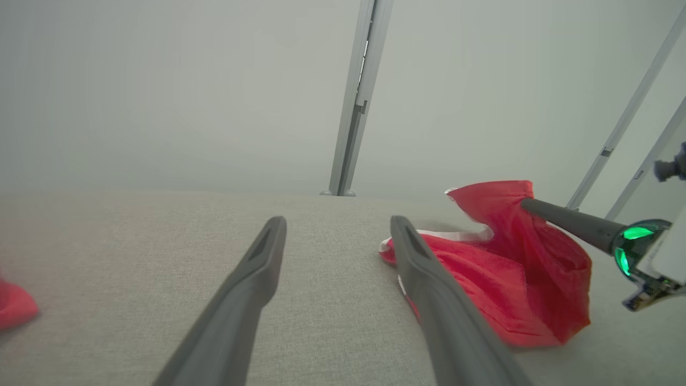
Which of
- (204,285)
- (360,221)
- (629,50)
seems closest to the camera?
(204,285)

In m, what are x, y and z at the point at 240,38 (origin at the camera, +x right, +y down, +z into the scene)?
(-0.218, -0.349, 0.538)

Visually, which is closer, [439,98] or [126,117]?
[126,117]

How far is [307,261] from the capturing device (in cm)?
28.5

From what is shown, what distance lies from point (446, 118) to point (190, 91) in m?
0.66

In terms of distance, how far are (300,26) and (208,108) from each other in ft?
0.89

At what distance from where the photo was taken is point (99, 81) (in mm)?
503

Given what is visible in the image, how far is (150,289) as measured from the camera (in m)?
0.22

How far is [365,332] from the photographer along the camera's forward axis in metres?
0.22

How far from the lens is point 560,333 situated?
250 mm

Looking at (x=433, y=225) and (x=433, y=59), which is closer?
(x=433, y=225)

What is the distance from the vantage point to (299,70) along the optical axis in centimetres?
59.9

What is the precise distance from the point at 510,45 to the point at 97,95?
99.6cm

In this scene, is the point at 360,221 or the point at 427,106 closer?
the point at 360,221

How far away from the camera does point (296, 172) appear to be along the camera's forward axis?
2.360ft

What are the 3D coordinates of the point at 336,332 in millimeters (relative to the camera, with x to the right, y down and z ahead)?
(-6, 106, 218)

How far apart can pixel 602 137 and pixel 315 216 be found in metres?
1.18

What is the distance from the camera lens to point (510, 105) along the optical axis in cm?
78.1

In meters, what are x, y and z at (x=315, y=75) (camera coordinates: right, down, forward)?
(-0.068, -0.305, 0.614)

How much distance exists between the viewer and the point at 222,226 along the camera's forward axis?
0.32 meters

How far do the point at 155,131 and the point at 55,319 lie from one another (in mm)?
515

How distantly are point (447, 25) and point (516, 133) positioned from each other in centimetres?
42.0

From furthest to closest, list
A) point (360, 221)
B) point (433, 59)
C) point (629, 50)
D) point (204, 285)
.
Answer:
point (629, 50) > point (433, 59) > point (360, 221) > point (204, 285)
